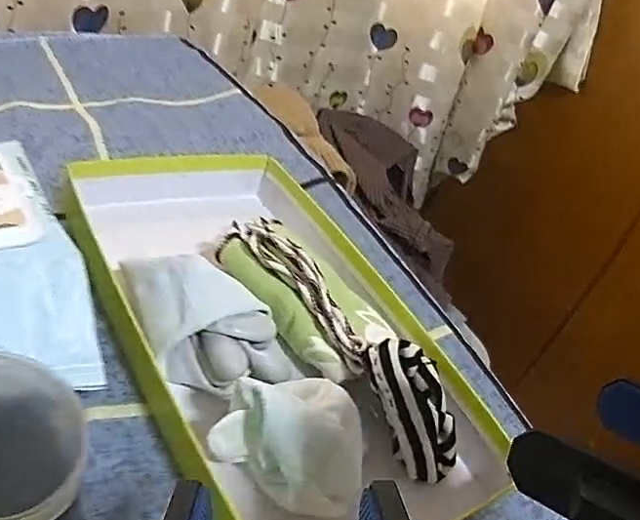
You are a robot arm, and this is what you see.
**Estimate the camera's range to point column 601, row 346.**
From the viewpoint of this photo, point column 601, row 346 is 984 millimeters away.

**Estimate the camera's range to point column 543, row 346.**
From the viewpoint of this photo, point column 543, row 346 is 1084 millimeters away.

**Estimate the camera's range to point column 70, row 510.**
From the viewpoint of this photo, point column 70, row 510 is 216 millimeters away.

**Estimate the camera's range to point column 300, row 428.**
From the viewpoint of this photo, point column 300, row 428 is 236 millimeters away.

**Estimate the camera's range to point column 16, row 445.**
From the viewpoint of this photo, point column 16, row 445 is 172 millimeters away.

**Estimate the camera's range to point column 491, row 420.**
From the viewpoint of this photo, point column 491, row 420 is 300 millimeters away.

